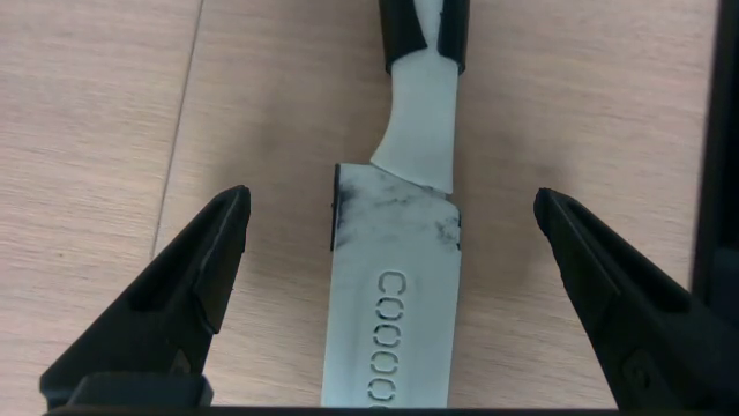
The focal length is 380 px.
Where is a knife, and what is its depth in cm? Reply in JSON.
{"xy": [396, 249], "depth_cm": 13.1}
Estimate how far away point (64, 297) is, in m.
0.153
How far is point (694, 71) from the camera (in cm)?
16.3
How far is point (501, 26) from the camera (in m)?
0.166
